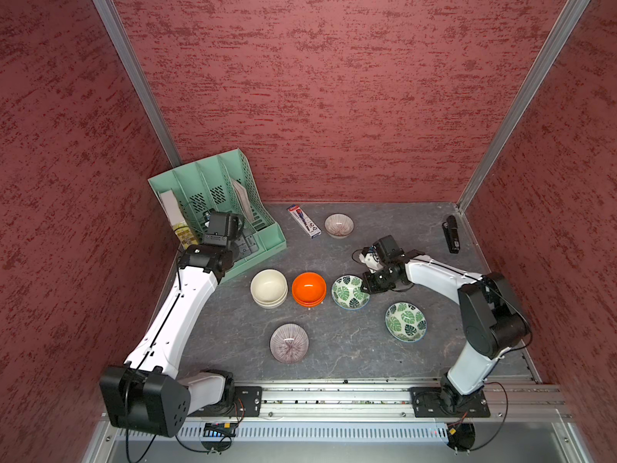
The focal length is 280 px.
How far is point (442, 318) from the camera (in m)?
0.915
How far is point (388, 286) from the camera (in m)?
0.819
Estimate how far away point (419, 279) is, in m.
0.652
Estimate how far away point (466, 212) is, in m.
1.266
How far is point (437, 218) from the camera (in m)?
1.190
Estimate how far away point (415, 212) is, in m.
1.204
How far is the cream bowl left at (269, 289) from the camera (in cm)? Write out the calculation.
True size: about 13.1 cm
Endpoints: (269, 268), (269, 310)
Size in pixels = 310 - 268 = 42 px
Distance = focal length * true size / size in pixels = 280 * 13.1 / 42 = 87.3 cm
